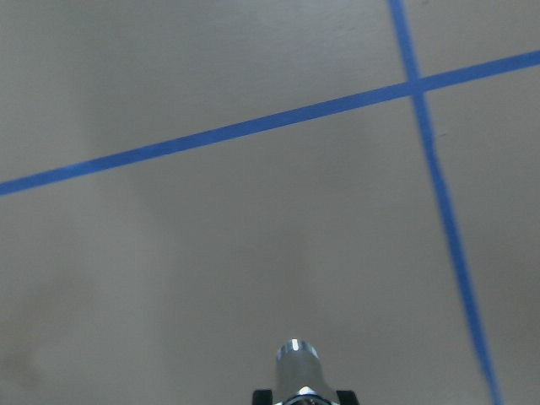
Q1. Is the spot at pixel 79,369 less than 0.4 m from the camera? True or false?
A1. True

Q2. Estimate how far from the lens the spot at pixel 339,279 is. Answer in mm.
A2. 282 mm

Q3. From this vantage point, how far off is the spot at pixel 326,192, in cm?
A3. 28.0 cm

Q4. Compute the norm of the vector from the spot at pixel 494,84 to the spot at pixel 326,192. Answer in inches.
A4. 5.4 in

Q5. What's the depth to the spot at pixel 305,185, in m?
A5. 0.281 m

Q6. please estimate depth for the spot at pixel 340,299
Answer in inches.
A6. 11.1 in

